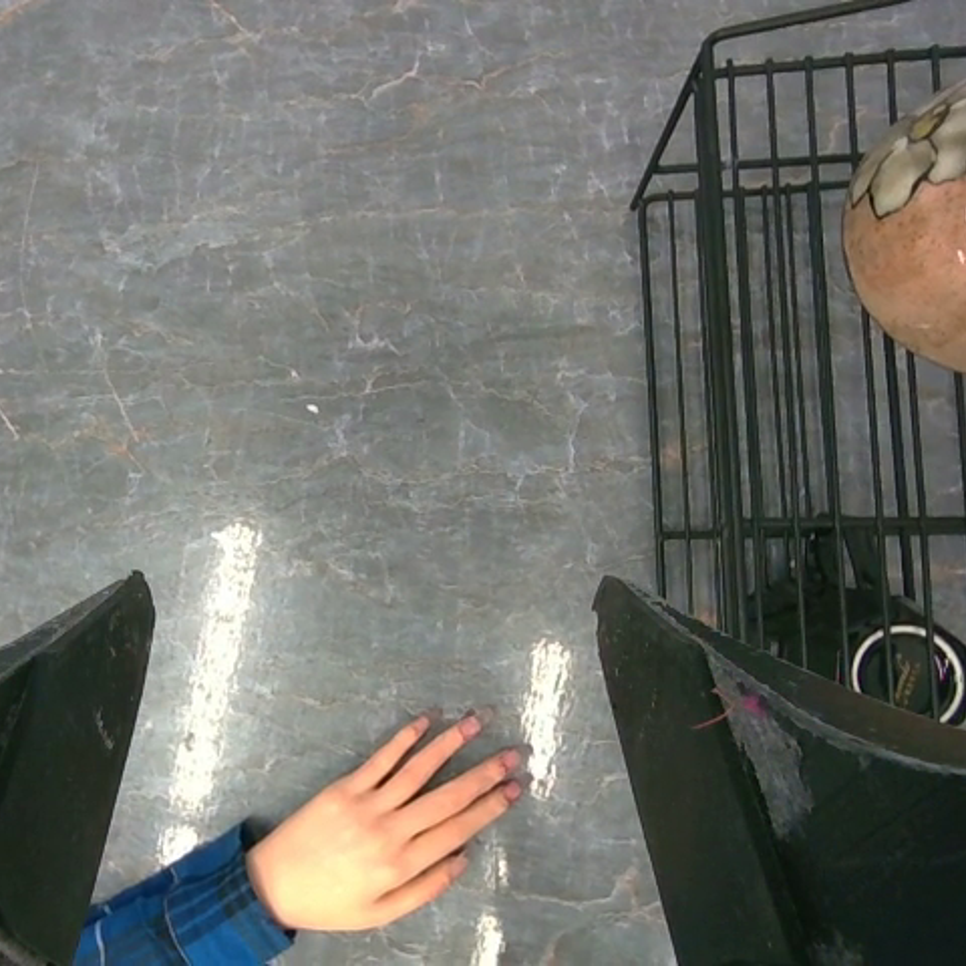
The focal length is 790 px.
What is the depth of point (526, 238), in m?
0.516
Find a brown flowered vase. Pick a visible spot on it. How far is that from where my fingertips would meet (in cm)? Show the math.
Where the fingertips would meet: at (372, 594), depth ~ 14.9 cm
Brown flowered vase: at (938, 200), depth ~ 30.3 cm
Ahead = object depth - fingertip depth = 30.3 - 14.9 = 15.4 cm
Right of the fingertips ~ 21.8 cm
Down from the fingertips ~ -13.1 cm
Straight-line distance = sqrt(ahead**2 + right**2 + down**2) = sqrt(15.4**2 + 21.8**2 + (-13.1)**2) = 29.7 cm
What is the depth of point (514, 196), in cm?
51.9
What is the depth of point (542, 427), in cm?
50.3
